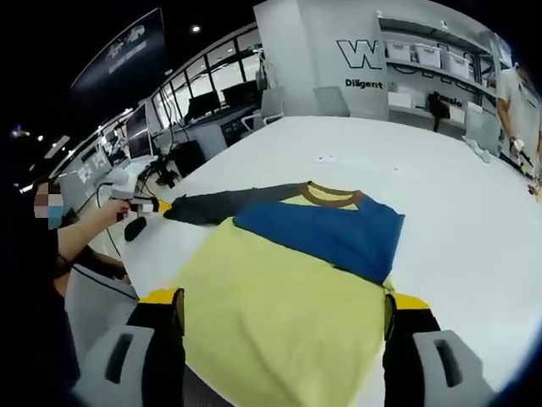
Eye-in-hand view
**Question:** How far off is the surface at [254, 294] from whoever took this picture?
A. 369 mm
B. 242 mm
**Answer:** B

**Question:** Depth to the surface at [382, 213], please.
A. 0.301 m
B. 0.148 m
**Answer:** A

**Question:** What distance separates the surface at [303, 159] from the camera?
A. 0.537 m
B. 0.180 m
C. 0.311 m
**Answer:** A

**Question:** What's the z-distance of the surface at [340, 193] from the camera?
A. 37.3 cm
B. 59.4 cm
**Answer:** A

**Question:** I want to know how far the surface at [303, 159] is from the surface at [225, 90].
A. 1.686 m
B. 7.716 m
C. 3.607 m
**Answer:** C

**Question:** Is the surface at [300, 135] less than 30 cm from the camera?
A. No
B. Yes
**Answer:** A

